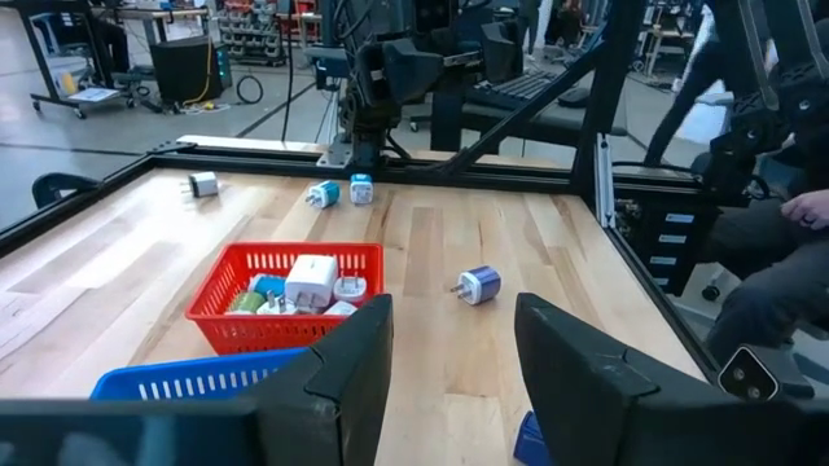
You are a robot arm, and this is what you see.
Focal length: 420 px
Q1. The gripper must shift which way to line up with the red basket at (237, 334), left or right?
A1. Left

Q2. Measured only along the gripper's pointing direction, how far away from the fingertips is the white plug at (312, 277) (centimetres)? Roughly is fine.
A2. 24 cm

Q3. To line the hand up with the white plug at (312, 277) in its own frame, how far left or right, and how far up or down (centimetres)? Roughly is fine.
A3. Left: 11 cm, down: 11 cm

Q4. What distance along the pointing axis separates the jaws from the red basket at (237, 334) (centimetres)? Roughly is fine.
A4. 19 cm

